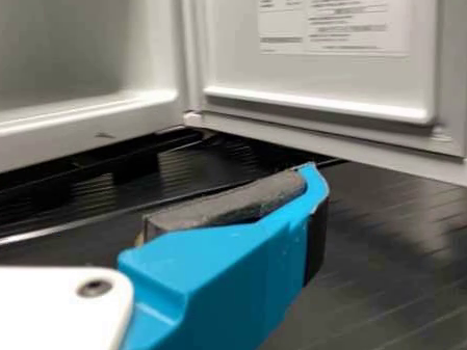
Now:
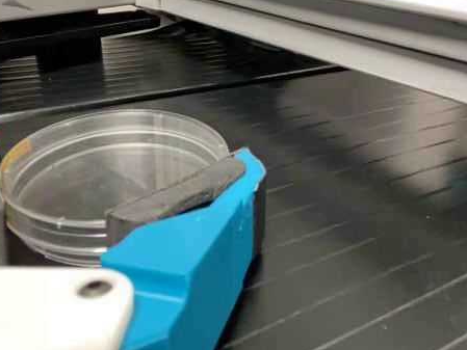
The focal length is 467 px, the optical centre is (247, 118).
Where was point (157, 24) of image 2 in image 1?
[201, 137]
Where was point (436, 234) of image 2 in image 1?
[410, 270]
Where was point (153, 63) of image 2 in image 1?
[201, 169]
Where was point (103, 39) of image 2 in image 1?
[161, 154]
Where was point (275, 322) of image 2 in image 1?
[300, 326]
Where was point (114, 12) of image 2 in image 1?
[169, 132]
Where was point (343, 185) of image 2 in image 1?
[347, 244]
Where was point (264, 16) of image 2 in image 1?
[282, 127]
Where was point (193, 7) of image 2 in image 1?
[229, 124]
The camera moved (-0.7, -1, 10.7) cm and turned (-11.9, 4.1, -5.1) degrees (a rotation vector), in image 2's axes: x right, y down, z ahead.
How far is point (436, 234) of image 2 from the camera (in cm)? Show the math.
Same point in image 1: (410, 270)
Lens distortion: small
With the camera's turn undone = (410, 270) rotated by (11.9, -4.1, 5.1) degrees = (358, 178)
Disparity in x = 358 - 436 = -78 px
Pixels from centre = 358 - 247 = 111 px
Depth = (focal length · move right - pixels from centre · move ahead) / disparity = (467 · (-0.7) - 111 · 10.7) / (-78) = (-326.9 - 1187.7) / (-78) = -1514.6 / (-78) = 19.4 cm
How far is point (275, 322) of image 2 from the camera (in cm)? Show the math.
Same point in image 1: (300, 326)
Lens distortion: small
With the camera's turn undone = (300, 326) rotated by (11.9, -4.1, 5.1) degrees = (251, 220)
Disparity in y = 220 - 322 = -102 px
Pixels from centre = 220 - 118 = 102 px
Depth = (focal length · move down - pixels from centre · move ahead) / disparity = (467 · (-1) - 102 · 10.7) / (-102) = (-467 - 1091.4) / (-102) = -1558.4 / (-102) = 15.3 cm
